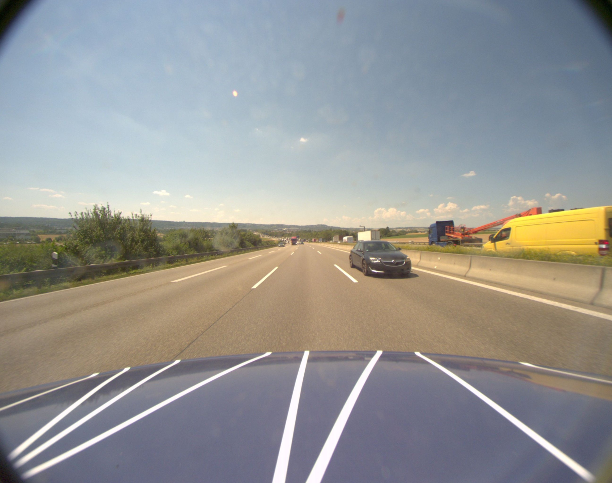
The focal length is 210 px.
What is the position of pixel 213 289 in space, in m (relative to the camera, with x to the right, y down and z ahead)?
(-3.47, 1.69, 7.97)

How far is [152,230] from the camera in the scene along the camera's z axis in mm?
20880

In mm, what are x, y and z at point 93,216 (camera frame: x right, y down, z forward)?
(-15693, -2030, 15815)

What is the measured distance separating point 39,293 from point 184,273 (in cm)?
549

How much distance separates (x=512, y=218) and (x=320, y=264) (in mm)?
19363

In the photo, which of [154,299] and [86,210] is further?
[86,210]

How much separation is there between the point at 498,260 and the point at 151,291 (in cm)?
1213

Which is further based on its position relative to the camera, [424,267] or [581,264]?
[424,267]

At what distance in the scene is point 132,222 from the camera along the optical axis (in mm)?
18531

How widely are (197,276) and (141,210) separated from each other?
44.3 ft

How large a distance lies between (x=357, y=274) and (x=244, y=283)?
512 cm

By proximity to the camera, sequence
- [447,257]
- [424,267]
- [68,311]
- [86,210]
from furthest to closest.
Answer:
[86,210] → [424,267] → [447,257] → [68,311]

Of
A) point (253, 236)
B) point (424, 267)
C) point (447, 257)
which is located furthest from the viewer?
point (253, 236)

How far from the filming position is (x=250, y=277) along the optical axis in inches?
413

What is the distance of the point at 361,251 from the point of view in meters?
12.5

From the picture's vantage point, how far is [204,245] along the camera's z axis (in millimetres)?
27616

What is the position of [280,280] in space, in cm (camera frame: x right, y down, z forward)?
(-114, 158, 926)

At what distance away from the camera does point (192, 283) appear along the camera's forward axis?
926 cm

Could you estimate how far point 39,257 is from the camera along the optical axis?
10.7m

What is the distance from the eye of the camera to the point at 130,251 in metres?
16.4

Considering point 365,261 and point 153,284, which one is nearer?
point 153,284

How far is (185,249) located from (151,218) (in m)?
4.65

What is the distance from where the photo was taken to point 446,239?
2817 cm
